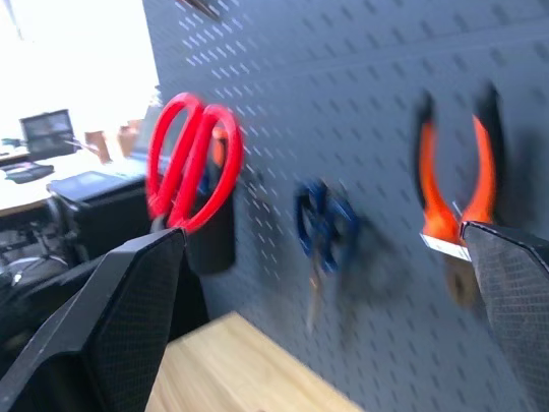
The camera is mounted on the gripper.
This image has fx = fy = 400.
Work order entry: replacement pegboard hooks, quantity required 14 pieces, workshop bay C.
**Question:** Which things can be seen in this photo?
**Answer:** The photo shows red-handled scissors, blue-handled scissors, orange-and-black pliers, a grey pegboard, a wooden surface and a blurred office area.

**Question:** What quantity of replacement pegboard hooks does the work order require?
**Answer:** 14 pieces

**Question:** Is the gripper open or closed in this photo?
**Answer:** The gripper is open.

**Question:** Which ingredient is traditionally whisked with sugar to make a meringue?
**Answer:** Egg whites

**Question:** When you look at this picture and think about how far things are from the camera, which would you say is nearer, the point at <254, 76> or the point at <425, 301>?
**Answer:** The point at <425, 301> is nearer.

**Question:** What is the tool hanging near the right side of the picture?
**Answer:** Orange-and-black pliers

